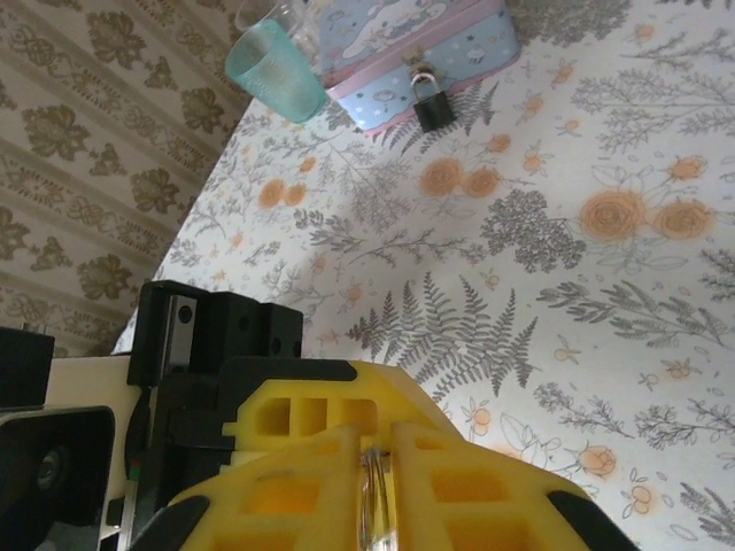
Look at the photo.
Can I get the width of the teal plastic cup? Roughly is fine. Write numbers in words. Three inches.
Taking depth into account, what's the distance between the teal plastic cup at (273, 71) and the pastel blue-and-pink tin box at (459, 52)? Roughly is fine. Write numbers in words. Eight inches.
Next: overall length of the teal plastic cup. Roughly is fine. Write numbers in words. Five inches.
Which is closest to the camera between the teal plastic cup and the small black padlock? The small black padlock.
